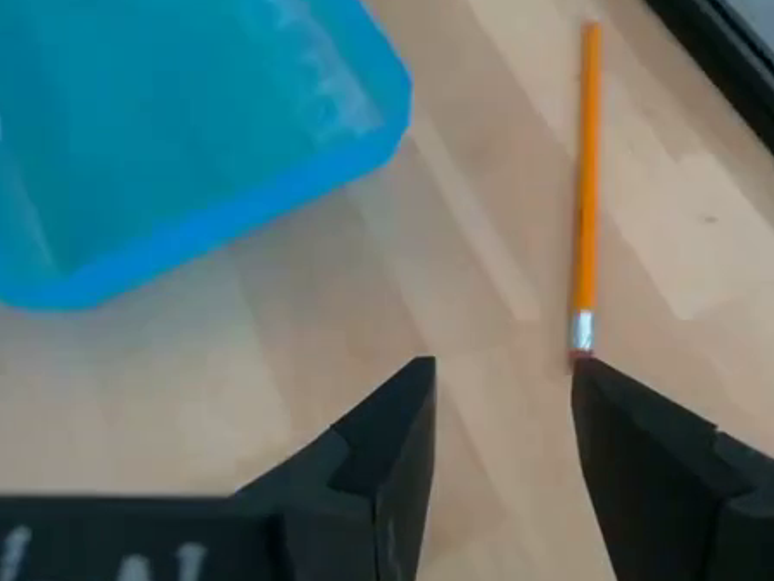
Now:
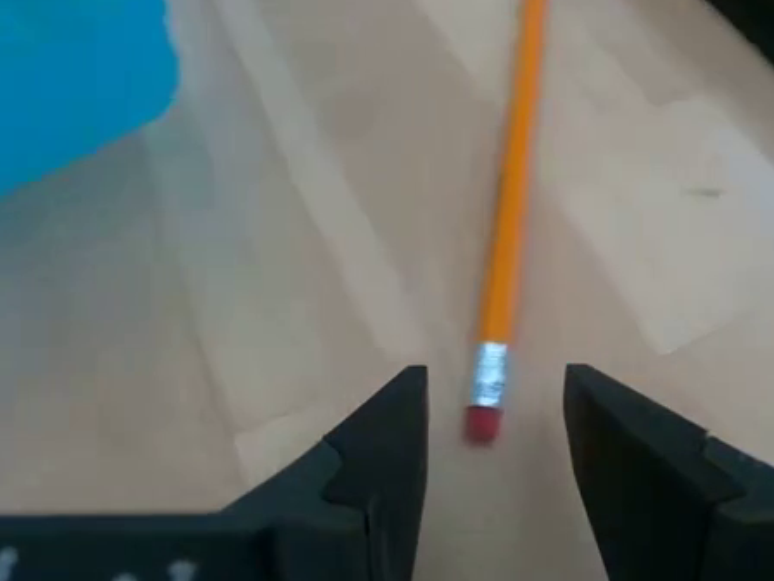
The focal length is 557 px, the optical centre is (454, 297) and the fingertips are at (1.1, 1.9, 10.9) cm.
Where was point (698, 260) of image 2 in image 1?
[704, 264]
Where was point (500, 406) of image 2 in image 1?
[591, 351]
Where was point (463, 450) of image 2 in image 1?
[570, 378]
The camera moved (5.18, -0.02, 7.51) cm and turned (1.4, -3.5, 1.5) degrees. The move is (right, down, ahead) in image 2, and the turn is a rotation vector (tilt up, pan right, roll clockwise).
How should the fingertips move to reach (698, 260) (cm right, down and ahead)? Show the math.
Match in image 1: (704, 264)
Lens distortion: small
Without the rotation = (704, 264) rotated by (-1.4, 3.5, -1.5) degrees = (745, 270)
Disparity in x = 745 - 698 = 47 px
Pixels from centre = 745 - 454 = 291 px
Depth = (focal length · move right - pixels from centre · move ahead) / disparity = (557 · 5.18 - 291 · 7.51) / 47 = (2885.26 - 2185.41) / 47 = 699.85 / 47 = 14.9 cm
Right of the camera = (x - centre x) · depth / focal length = (698 - 454) · 14.9 / 557 = 6.5 cm
Down from the camera = (y - centre y) · depth / focal length = (260 - 297) · 14.9 / 557 = -1.0 cm
From the fingertips = (right, down, depth) - fingertips = (6.5, -1.0, 14.9) - (1.1, 1.9, 10.9) = (5.4, -2.9, 4.0) cm
Would closing now pinch that exact spot? no
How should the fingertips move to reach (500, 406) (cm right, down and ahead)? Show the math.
Match in image 1: (591, 351)
Lens distortion: small
Without the rotation = (591, 351) rotated by (-1.4, 3.5, -1.5) degrees = (630, 362)
Disparity in x = 630 - 500 = 130 px
Pixels from centre = 630 - 454 = 176 px
Depth = (focal length · move right - pixels from centre · move ahead) / disparity = (557 · 5.18 - 176 · 7.51) / 130 = (2885.26 - 1321.76) / 130 = 1563.5 / 130 = 12.0 cm
Right of the camera = (x - centre x) · depth / focal length = (500 - 454) · 12.0 / 557 = 1.0 cm
Down from the camera = (y - centre y) · depth / focal length = (406 - 297) · 12.0 / 557 = 2.3 cm
From the fingertips = (right, down, depth) - fingertips = (1.0, 2.3, 12.0) - (1.1, 1.9, 10.9) = (-0.1, 0.4, 1.1) cm
Would closing now pinch that exact spot? maybe
